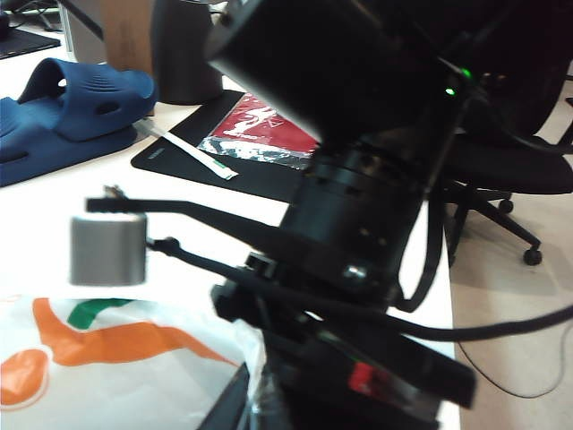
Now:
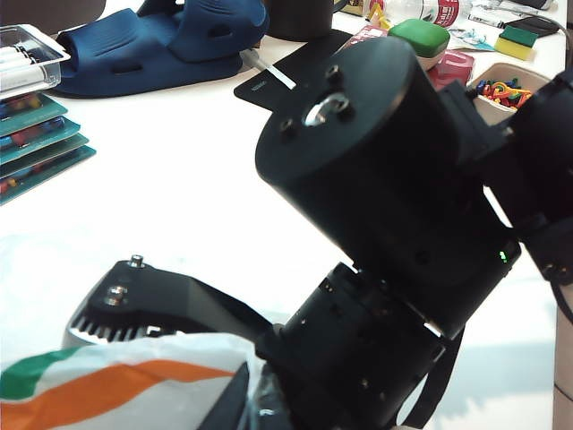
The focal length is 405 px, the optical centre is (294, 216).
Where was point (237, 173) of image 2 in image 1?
hidden
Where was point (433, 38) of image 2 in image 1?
hidden
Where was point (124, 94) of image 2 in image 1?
[12, 182]
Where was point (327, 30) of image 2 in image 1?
[219, 92]
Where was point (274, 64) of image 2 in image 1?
[170, 131]
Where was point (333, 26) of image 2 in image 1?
[224, 87]
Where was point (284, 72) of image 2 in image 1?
[181, 136]
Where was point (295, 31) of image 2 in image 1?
[187, 96]
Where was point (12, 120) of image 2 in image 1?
out of view
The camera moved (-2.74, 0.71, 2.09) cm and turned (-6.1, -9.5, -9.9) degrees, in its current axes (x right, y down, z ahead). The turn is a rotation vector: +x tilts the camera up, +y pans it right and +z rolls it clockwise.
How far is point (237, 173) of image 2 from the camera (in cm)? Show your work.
Match in image 1: hidden, so can't triangulate
Estimated depth ≈ 43.6 cm
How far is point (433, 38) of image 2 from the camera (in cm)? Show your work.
Match in image 1: hidden, so can't triangulate
Estimated depth ≈ 64.9 cm
